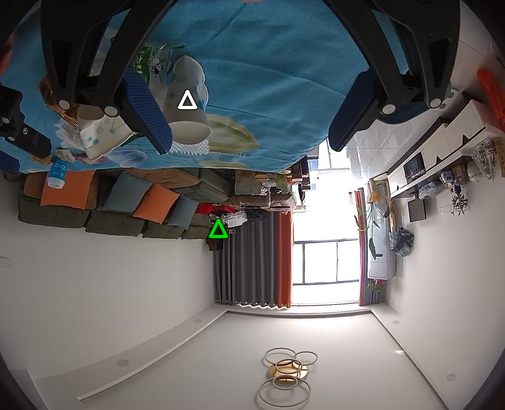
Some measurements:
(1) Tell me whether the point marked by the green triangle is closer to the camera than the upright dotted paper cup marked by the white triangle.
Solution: no
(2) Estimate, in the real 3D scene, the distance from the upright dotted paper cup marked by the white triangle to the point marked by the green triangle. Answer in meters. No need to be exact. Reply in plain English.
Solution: A straight line from the upright dotted paper cup marked by the white triangle to the point marked by the green triangle would be 3.5 m long.
